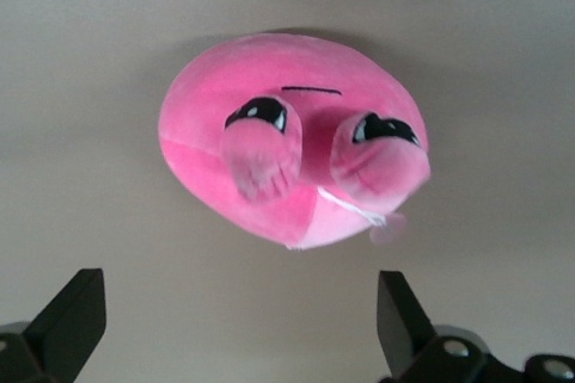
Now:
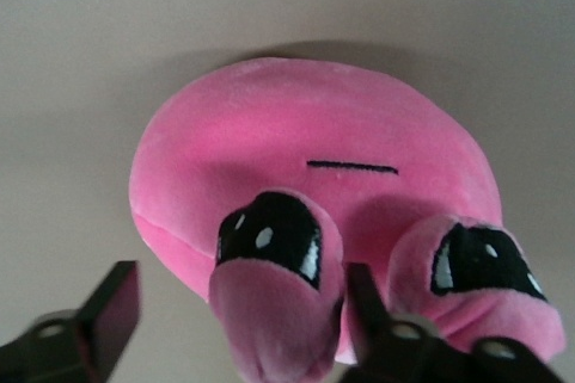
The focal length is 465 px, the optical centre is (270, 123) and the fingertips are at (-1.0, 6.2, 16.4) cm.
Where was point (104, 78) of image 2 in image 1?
[135, 57]
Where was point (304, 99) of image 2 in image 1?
[280, 51]
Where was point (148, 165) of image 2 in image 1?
[174, 103]
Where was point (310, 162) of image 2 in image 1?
[283, 87]
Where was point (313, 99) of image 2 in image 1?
[286, 51]
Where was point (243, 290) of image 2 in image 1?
[240, 133]
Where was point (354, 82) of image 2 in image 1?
[316, 44]
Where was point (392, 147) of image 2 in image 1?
[338, 79]
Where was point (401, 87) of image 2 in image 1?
[350, 50]
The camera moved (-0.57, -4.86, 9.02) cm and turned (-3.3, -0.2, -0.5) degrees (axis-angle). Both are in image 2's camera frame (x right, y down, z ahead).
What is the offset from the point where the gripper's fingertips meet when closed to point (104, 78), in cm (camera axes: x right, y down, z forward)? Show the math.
Same point in image 1: (135, 57)
Lens distortion: small
With the camera's turn undone = (135, 57) rotated by (3.3, 0.2, 0.5) degrees = (136, 28)
Parallax in y = 28 - 78 = -50 px
Pixels from centre = 28 - 123 = -95 px
Depth = (focal length * move down - pixels from centre * move ahead) / parallax = (465 * (-4.86) - (-95) * 9.02) / (-50) = (-2259.9 - (-856.9)) / (-50) = -1403 / (-50) = 28.1 cm
Right of the camera = (x - centre x) * depth / focal length = (104 - 270) * 28.1 / 465 = -10.0 cm
Down from the camera = (y - centre y) * depth / focal length = (78 - 123) * 28.1 / 465 = -2.7 cm
Offset = (right, down, depth) - fingertips = (-10.0, -2.7, 28.1) - (-1.0, 6.2, 16.4) = (-9.0, -8.9, 11.7) cm
If I closed now, would that point be between the fingertips? no
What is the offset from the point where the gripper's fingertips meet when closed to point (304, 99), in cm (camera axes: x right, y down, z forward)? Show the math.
Same point in image 1: (280, 51)
Lens distortion: small
With the camera's turn undone = (280, 51) rotated by (3.3, 0.2, 0.5) degrees = (282, 23)
Parallax in y = 23 - 99 = -76 px
Pixels from centre = 23 - 123 = -100 px
Depth = (focal length * move down - pixels from centre * move ahead) / parallax = (465 * (-4.86) - (-100) * 9.02) / (-76) = (-2259.9 - (-902)) / (-76) = -1357.9 / (-76) = 17.9 cm
Right of the camera = (x - centre x) * depth / focal length = (304 - 270) * 17.9 / 465 = 1.3 cm
Down from the camera = (y - centre y) * depth / focal length = (99 - 123) * 17.9 / 465 = -0.9 cm
Offset = (right, down, depth) - fingertips = (1.3, -0.9, 17.9) - (-1.0, 6.2, 16.4) = (2.3, -7.1, 1.5) cm
If I closed now, would that point be between the fingertips? no
